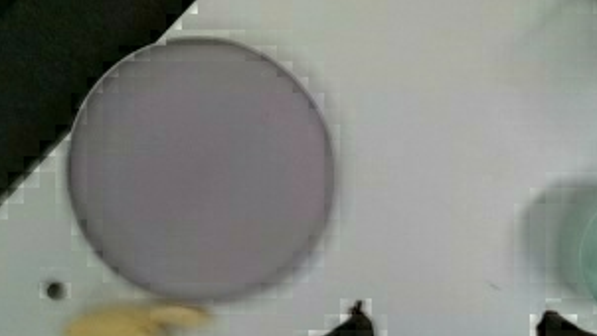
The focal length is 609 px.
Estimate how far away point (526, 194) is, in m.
0.563
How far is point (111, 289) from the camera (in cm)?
54.6
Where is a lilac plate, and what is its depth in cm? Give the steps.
Pixel: (200, 166)
Edge pixels: (201, 38), (201, 301)
Apparent span = 301 − 38 = 263 px
Real span ≈ 22.2 cm
Distance from the camera = focal length × real span / apparent span = 609 × 22.2 / 263 = 51.4 cm
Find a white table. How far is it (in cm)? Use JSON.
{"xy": [438, 125], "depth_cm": 56.1}
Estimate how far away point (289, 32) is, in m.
0.556
